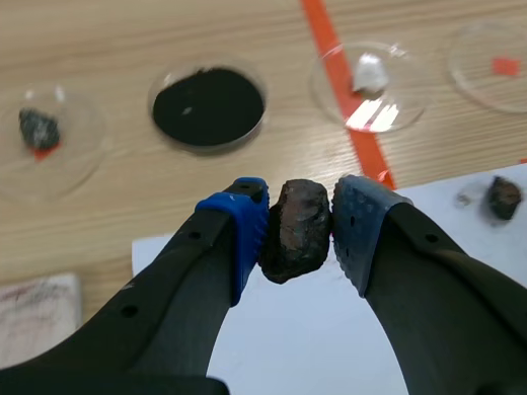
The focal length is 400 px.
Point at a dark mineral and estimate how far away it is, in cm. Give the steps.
Pixel: (294, 228)
Endpoints: (288, 279), (310, 180)
Span in pixels = √((310 - 288)² + (279 - 180)²) = 101 px
Physical span ≈ 3.6 cm
Distance from the camera = focal length · physical span / span in pixels = 400 · 3.6 / 101 = 14.3 cm
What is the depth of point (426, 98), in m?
0.308
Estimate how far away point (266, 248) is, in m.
0.142
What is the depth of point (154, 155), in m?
0.283
